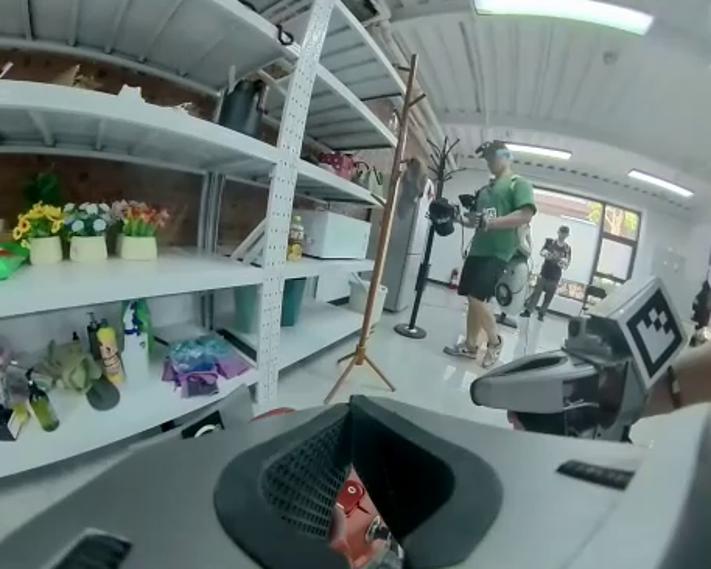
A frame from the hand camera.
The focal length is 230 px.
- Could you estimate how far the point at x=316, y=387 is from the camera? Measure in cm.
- Roughly 113.7 cm
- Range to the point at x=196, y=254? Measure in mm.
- Roughly 897 mm
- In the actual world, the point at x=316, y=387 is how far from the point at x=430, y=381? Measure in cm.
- Roughly 70.0 cm
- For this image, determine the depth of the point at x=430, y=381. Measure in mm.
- Roughly 1354 mm
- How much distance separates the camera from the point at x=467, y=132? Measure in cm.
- Roughly 348.7 cm
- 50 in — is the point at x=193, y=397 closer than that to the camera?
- Yes
